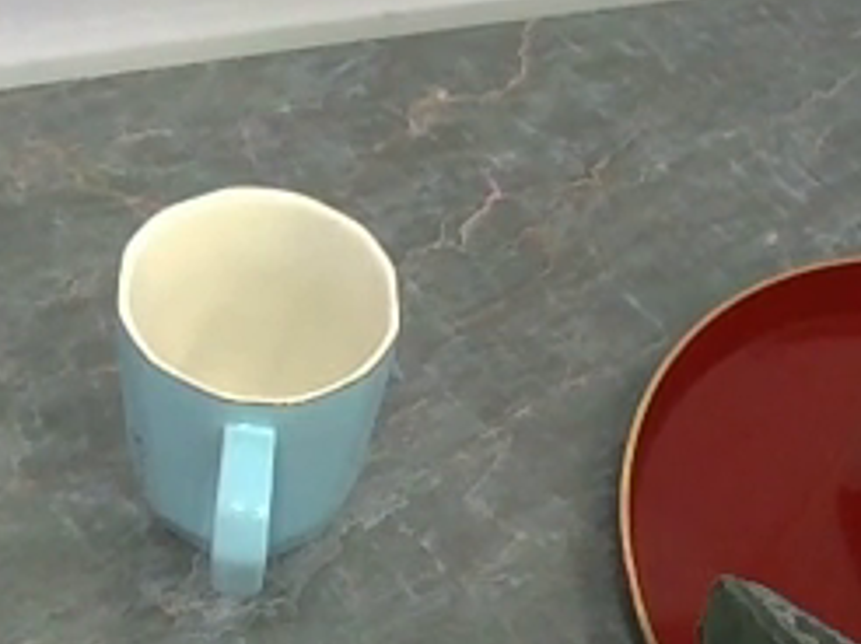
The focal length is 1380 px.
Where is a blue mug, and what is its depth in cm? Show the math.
Position in the image: (253, 292)
Endpoints: (124, 392), (383, 392)
Apparent span = 383 - 124 = 259 px
Actual span ≈ 7.6 cm
Depth = focal length · actual span / apparent span = 1380 · 7.6 / 259 = 40.5 cm
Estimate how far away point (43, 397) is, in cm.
50.5
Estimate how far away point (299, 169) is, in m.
0.589
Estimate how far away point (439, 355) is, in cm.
53.9
